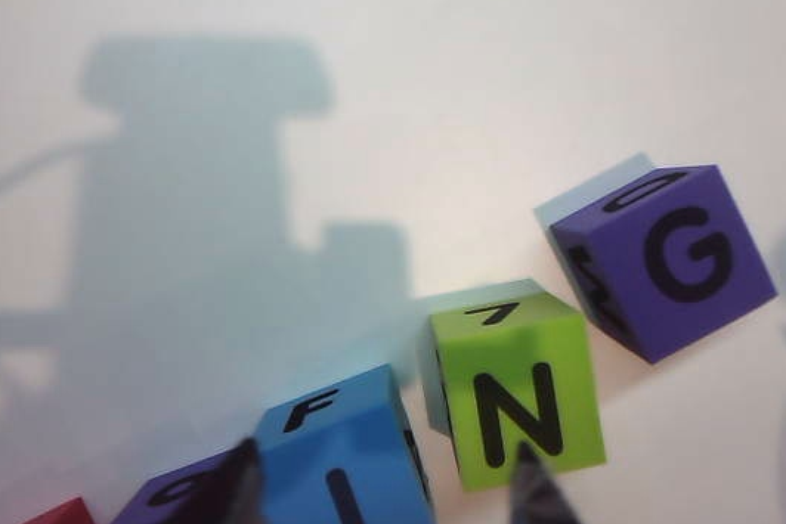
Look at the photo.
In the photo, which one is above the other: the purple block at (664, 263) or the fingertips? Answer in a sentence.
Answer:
In the photo, the purple block at (664, 263) is above the fingertips.
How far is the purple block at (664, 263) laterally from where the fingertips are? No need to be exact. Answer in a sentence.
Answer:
Lining my fingers up with the purple block at (664, 263) takes a sideways move of 8cm right.
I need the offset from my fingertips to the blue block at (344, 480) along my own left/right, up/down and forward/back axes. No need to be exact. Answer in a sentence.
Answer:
Along the gripper's own axes, the blue block at (344, 480) is offset from the fingertips by 3cm left, 11cm down and 8cm forward.
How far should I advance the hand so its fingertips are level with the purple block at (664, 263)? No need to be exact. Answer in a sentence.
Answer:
Looking down the gripper's axis, the fingertips are behind the purple block at (664, 263) by 12cm.
